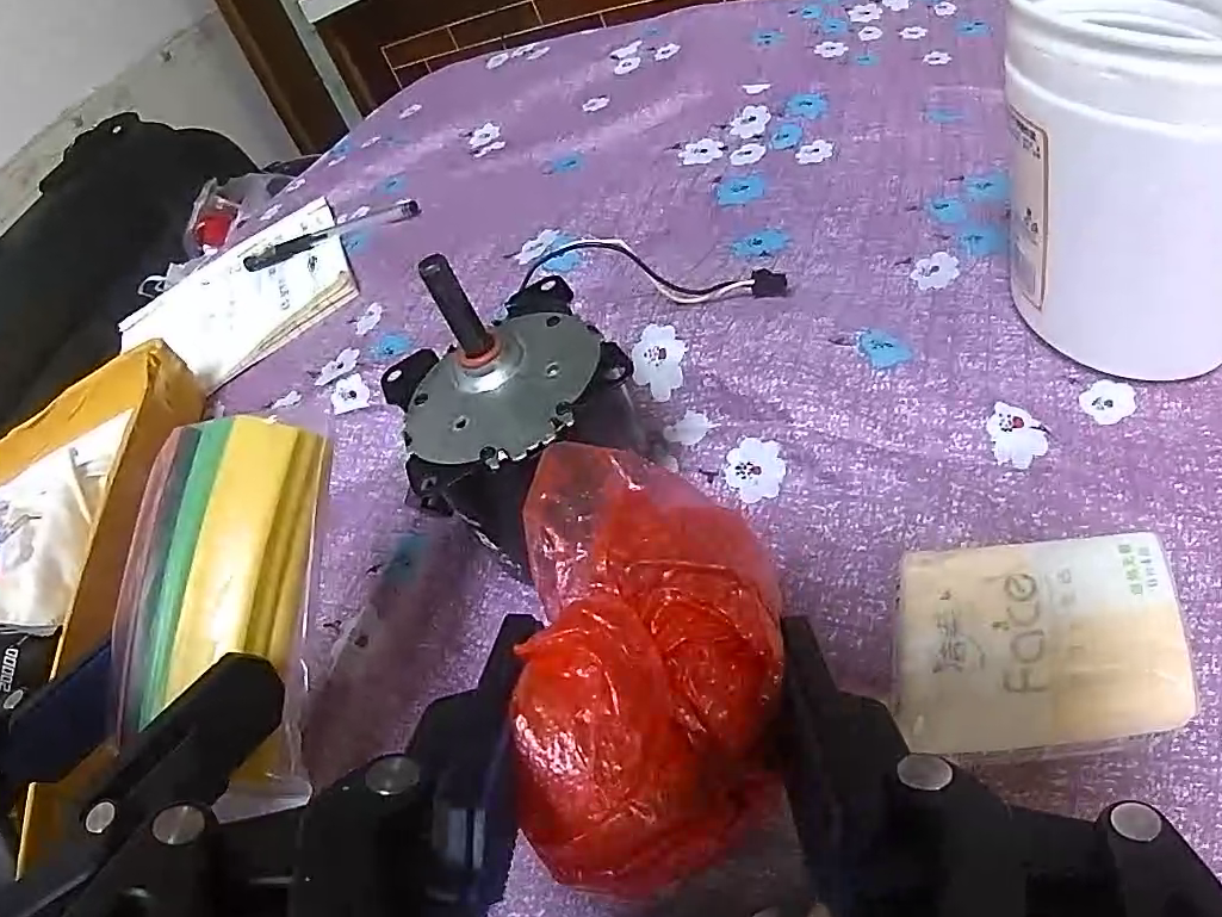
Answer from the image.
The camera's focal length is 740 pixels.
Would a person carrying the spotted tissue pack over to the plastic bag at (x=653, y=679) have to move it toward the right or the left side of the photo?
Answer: Left.
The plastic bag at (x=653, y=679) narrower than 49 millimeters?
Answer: Yes.
